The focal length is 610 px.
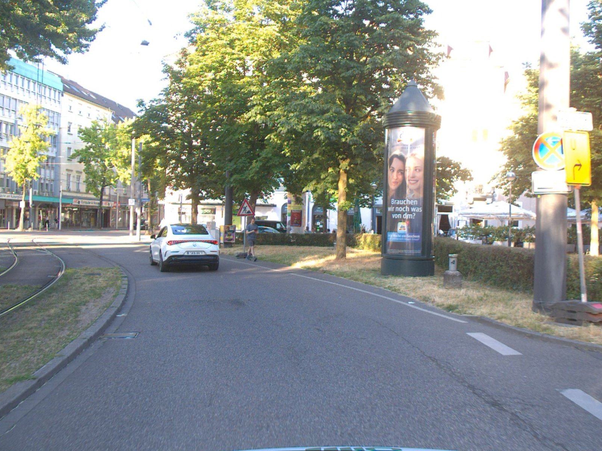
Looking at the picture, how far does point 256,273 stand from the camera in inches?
747

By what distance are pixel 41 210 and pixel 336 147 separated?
6906 centimetres

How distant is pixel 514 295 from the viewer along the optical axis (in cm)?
1154

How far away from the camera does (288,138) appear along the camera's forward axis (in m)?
21.8

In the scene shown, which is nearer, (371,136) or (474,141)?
(371,136)

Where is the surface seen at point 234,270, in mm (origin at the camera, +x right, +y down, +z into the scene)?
(-2137, 1398, 19743)

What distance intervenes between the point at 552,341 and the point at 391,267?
9145mm

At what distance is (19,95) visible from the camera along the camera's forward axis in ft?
246

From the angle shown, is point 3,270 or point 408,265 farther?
point 3,270

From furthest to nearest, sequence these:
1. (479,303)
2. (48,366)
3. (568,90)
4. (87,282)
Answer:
1. (568,90)
2. (87,282)
3. (479,303)
4. (48,366)

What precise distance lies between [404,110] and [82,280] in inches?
378

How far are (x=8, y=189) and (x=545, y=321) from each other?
76877mm

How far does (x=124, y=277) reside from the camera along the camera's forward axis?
16.7m

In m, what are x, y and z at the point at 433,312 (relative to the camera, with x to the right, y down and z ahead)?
(2.30, 1.44, 10.46)

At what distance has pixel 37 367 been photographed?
6.42 metres

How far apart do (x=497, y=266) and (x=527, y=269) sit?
1494 millimetres

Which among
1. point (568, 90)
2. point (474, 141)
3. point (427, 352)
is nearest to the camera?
point (427, 352)

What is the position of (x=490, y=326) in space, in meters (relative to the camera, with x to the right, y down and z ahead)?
(2.83, 1.44, 8.98)

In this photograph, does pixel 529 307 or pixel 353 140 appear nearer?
pixel 529 307

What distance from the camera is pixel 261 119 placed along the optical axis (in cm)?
2083

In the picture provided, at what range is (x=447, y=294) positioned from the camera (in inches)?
478

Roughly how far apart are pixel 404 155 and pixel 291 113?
4798 millimetres

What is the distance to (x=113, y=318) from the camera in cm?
983
